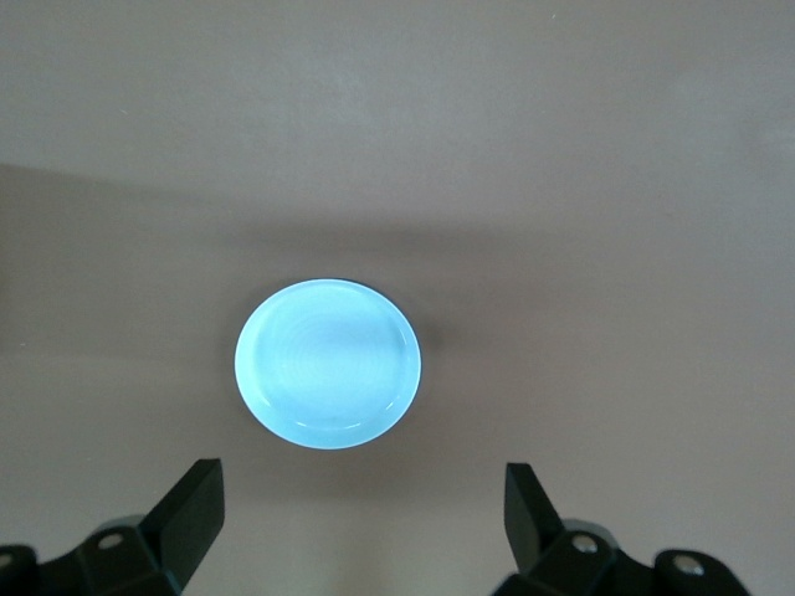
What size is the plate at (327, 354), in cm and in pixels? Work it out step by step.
Actual size ≈ 18.7 cm
Edges: (235, 364), (420, 364)
Size in pixels = 420 - 235 = 185 px
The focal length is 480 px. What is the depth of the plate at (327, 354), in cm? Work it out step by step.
Distance from the camera = focal length * actual size / size in pixels = 480 * 18.7 / 185 = 48.5 cm
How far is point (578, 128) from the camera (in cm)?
45.3
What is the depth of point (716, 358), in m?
0.529
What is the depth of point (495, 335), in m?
0.505
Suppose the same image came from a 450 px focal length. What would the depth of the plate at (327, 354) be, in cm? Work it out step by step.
Distance from the camera = focal length * actual size / size in pixels = 450 * 18.7 / 185 = 45.5 cm
